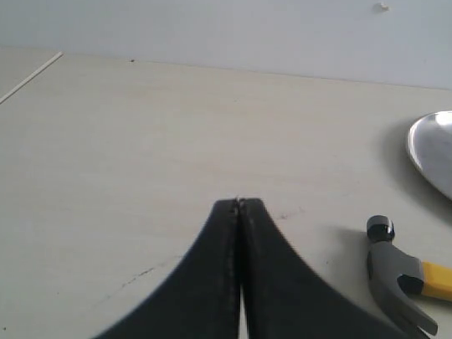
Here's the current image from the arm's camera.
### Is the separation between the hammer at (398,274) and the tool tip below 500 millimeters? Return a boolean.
true

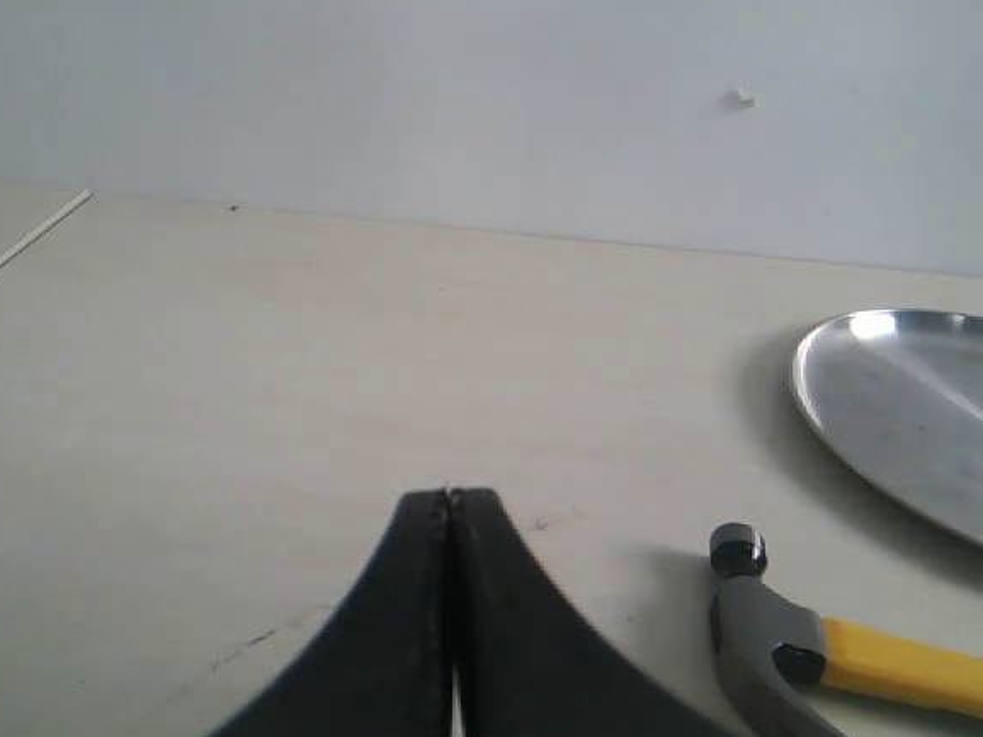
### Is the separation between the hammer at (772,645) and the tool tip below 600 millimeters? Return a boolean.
true

